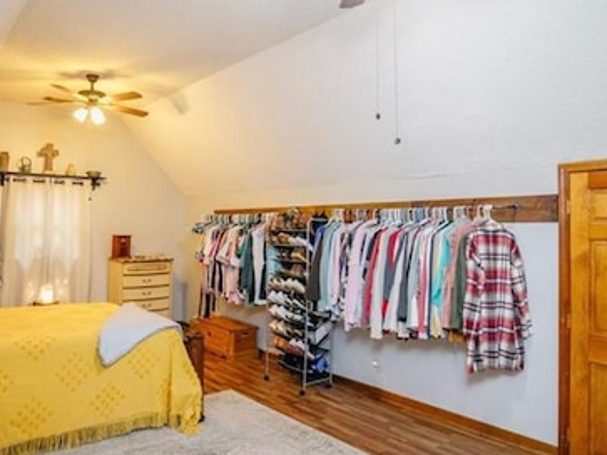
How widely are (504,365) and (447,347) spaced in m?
0.54

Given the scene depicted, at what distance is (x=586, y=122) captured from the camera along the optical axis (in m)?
3.19

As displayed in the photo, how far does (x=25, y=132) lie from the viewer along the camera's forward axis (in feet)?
18.2

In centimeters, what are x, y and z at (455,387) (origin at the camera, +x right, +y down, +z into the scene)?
(112, 121, 399)

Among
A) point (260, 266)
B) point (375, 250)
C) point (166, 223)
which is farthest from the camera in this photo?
point (166, 223)

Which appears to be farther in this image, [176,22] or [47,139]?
[47,139]

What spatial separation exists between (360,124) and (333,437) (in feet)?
7.81

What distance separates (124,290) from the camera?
5.89m

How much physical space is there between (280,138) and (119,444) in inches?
118

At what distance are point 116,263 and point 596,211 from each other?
495 centimetres

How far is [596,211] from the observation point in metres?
3.40

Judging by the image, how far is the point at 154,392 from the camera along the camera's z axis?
11.1 feet

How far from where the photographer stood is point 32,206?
5542 millimetres

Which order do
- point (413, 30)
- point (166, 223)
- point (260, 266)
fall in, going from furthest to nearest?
point (166, 223) > point (260, 266) > point (413, 30)

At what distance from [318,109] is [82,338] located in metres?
2.59

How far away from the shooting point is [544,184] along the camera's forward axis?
3592 millimetres

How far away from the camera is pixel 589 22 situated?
2761 millimetres

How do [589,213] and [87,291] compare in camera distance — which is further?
[87,291]

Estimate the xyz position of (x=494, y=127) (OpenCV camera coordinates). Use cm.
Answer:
(125, -67, 354)

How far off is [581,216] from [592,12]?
1.29 metres

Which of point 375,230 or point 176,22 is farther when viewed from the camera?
point 375,230

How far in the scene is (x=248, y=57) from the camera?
13.6 ft

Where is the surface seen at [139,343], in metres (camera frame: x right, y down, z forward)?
(-1.13, 0.80, 3.31)
